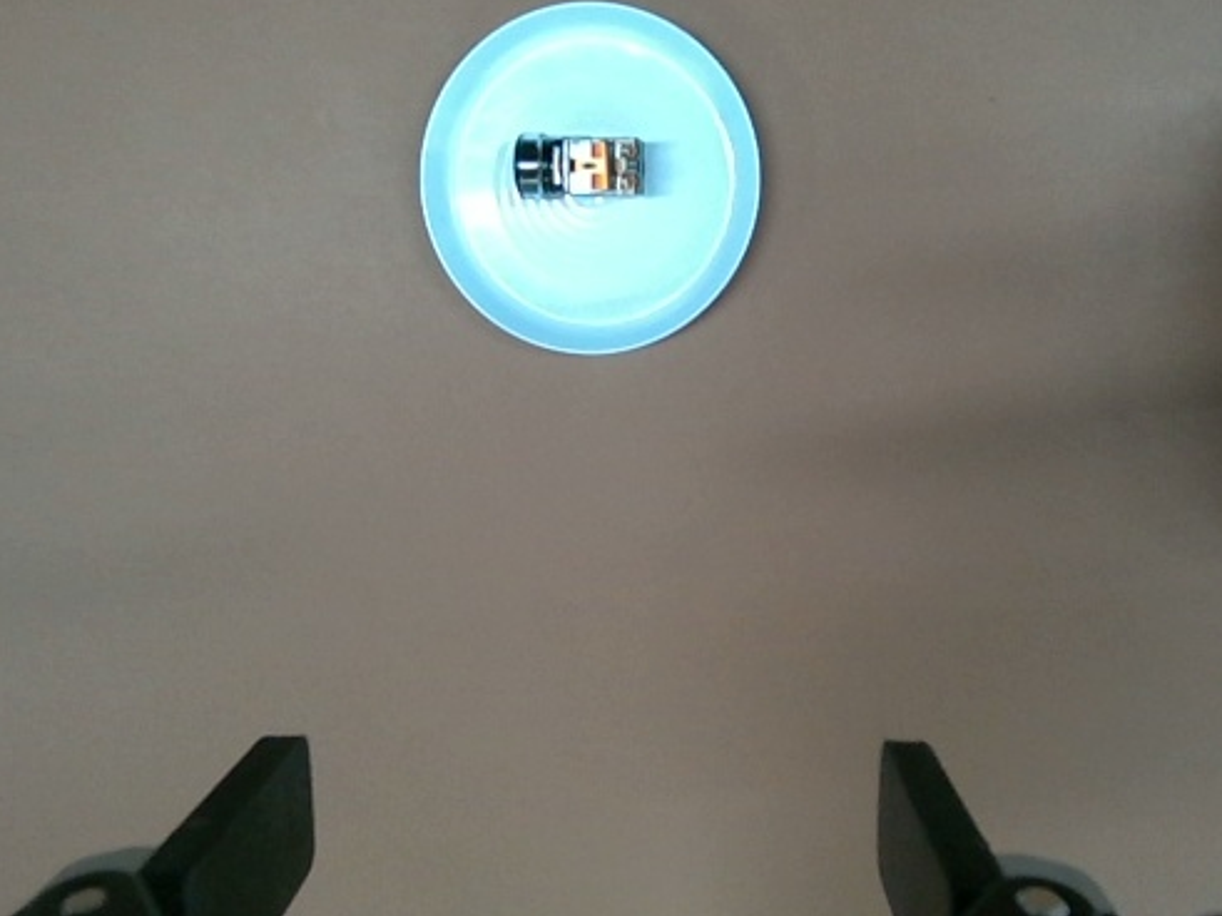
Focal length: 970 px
| the plate width estimate | 187 millimetres |
| the plate camera range | 545 millimetres |
| depth to the switch | 505 millimetres |
